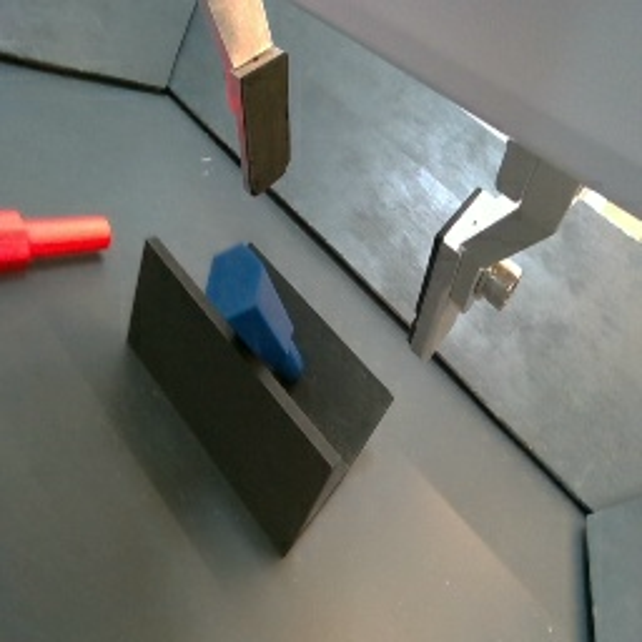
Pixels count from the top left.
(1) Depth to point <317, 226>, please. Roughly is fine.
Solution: Approximately 409mm.
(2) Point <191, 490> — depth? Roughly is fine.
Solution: I'd say 174mm.
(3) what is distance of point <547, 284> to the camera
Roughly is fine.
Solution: Depth: 370mm.
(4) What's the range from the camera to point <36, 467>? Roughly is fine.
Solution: It's 150mm away.
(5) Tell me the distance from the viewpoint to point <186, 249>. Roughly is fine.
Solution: About 292mm.
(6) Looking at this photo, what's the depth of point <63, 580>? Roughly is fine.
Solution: The depth is 132mm.
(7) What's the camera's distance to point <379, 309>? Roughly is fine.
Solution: Close to 381mm.
